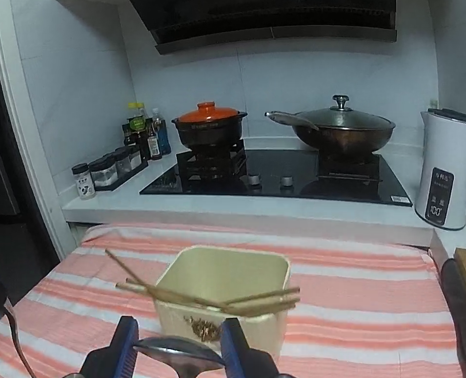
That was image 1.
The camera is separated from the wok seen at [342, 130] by 27.2 inches.
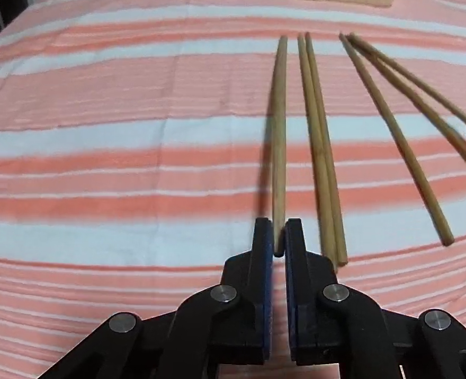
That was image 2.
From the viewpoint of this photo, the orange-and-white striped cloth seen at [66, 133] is 8.0 inches away.
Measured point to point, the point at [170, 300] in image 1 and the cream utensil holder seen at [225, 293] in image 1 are 4.4 inches apart.
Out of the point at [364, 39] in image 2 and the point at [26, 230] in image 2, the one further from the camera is the point at [364, 39] in image 2.
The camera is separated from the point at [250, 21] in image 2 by 11.5 inches.
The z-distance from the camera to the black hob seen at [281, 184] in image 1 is 29.9 inches.
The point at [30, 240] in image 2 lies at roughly 6.2 inches from the camera.
